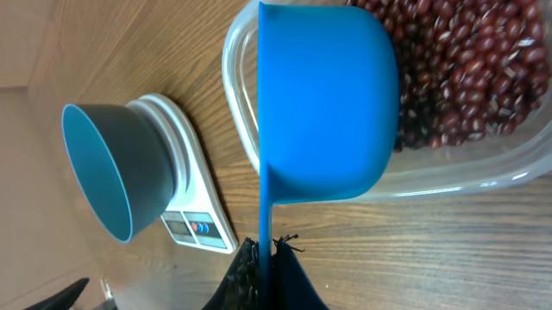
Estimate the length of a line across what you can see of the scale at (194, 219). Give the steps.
Real size ≈ 21.8 cm
Opposite edges: (147, 94), (206, 249)
Apparent size = √((206 − 147)² + (249 − 94)²) = 166 px
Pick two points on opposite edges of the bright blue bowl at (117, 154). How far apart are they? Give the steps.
Real size ≈ 13.7 cm
Opposite edges: (92, 105), (150, 222)
Apparent size = √((150 − 92)² + (222 − 105)²) = 131 px
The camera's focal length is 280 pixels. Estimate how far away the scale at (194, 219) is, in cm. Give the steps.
Distance from the camera = focal length × real size / apparent size = 280 × 21.8 / 166 = 36.8 cm
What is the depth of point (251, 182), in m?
0.304
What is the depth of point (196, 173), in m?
0.329
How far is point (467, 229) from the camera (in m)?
0.178
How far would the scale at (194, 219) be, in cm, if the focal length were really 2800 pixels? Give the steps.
Distance from the camera = focal length × real size / apparent size = 2800 × 21.8 / 166 = 367.7 cm
